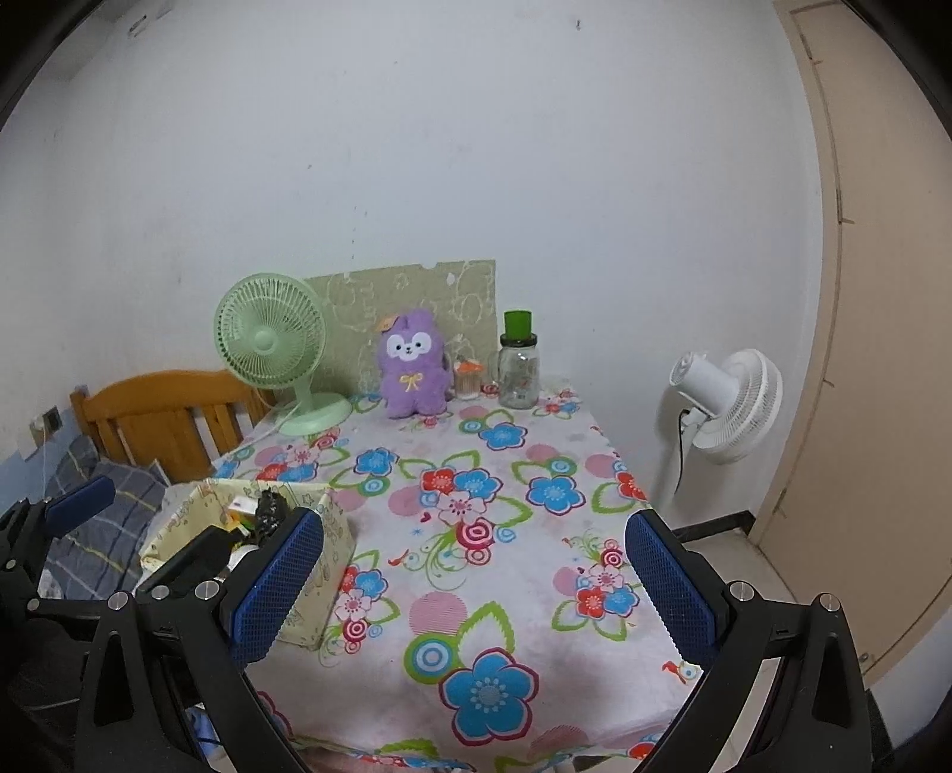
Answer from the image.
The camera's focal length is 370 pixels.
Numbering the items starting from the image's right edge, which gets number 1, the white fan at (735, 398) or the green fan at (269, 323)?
the white fan
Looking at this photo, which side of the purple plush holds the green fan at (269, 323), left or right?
left
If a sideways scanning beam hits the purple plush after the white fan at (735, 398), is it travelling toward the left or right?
left
